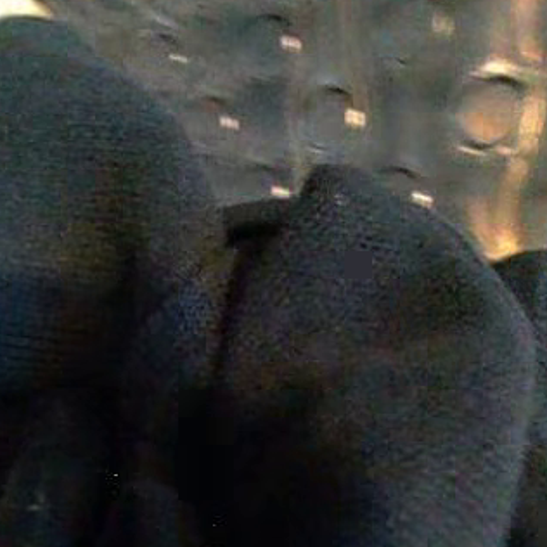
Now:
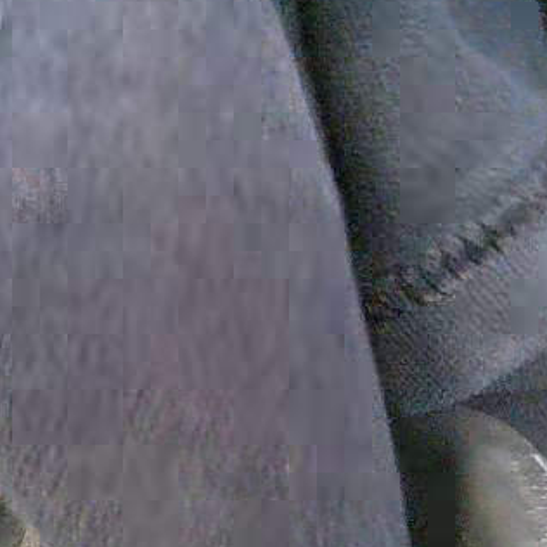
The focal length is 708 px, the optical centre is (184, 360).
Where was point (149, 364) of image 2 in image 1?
out of view
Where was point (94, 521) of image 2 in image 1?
out of view
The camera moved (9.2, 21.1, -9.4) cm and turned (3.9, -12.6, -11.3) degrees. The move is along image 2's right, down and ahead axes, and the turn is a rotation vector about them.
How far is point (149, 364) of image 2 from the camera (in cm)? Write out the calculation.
Match in image 1: out of view, so can't triangulate
Depth ≈ 5.5 cm
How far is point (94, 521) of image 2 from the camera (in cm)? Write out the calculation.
Match in image 1: out of view, so can't triangulate
Depth ≈ 5.6 cm
